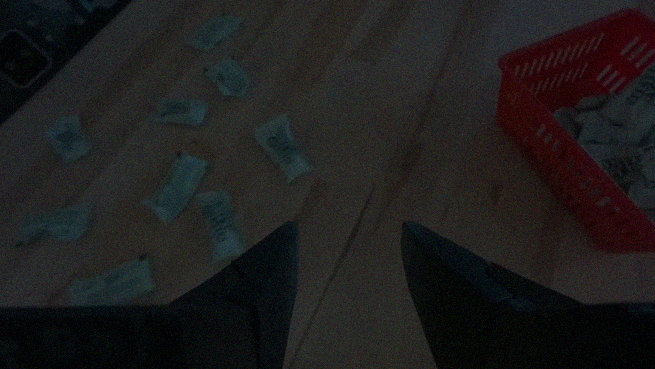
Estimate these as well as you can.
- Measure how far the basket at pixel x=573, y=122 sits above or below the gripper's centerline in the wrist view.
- 0.012 m up
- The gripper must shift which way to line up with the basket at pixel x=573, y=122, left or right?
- right
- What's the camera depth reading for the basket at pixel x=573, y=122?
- 0.241 m
